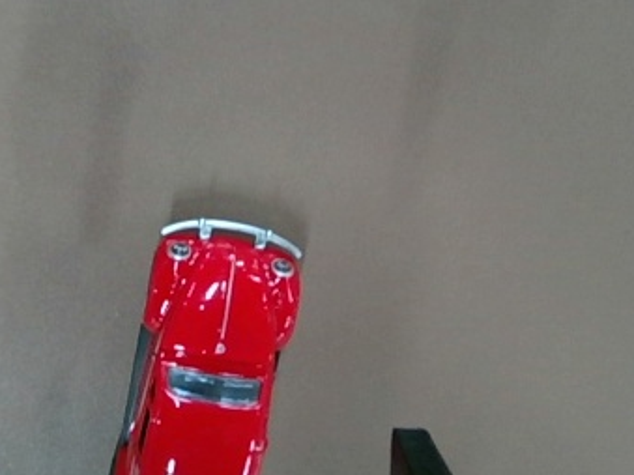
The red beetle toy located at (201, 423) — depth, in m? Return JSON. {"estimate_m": 0.199}
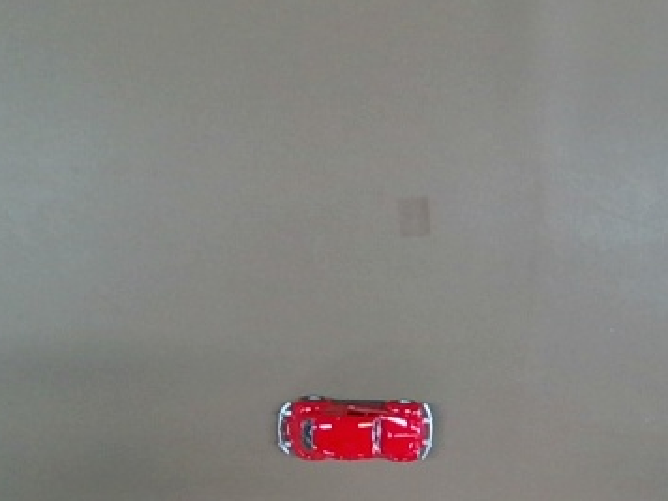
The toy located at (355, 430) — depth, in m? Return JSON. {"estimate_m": 0.523}
